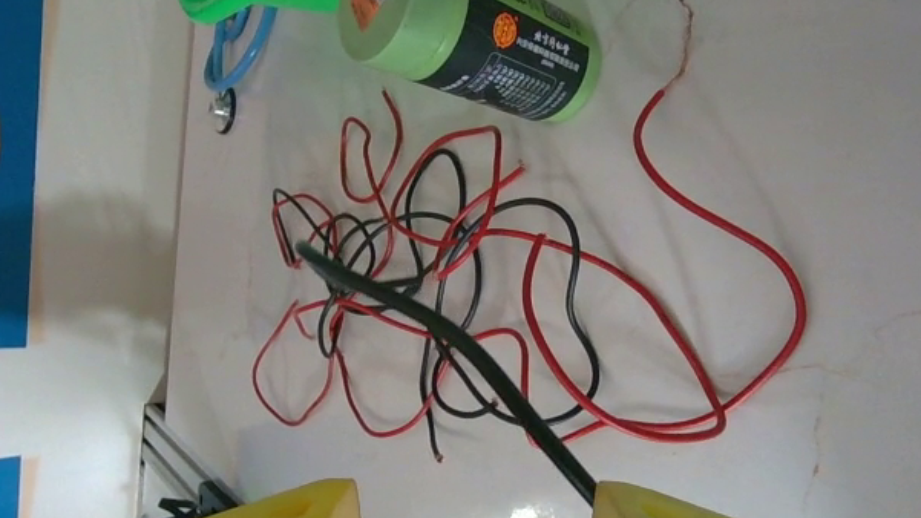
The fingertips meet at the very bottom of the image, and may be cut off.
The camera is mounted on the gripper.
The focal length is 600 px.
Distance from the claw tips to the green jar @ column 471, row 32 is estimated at 17.8 centimetres.
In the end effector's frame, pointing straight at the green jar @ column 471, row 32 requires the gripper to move up.
